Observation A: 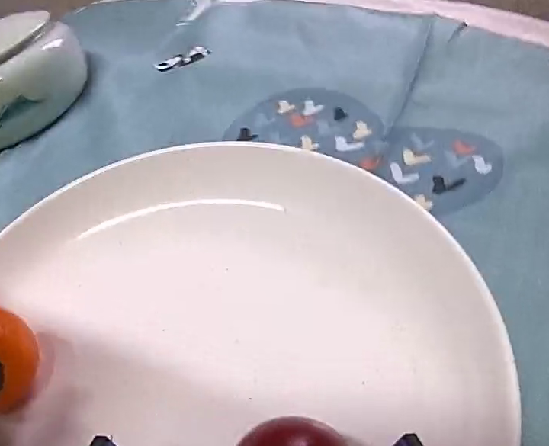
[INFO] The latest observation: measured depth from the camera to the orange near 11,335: 164 mm
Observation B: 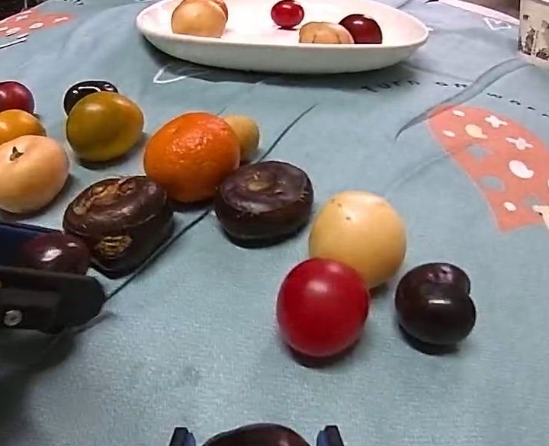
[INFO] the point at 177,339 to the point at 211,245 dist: 50 mm
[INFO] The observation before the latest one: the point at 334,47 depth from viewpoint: 360 mm
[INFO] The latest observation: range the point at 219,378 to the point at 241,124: 137 mm
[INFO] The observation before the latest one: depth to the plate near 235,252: 216 mm
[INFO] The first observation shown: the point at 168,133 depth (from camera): 303 mm
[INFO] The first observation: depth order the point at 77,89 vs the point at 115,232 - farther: the point at 77,89
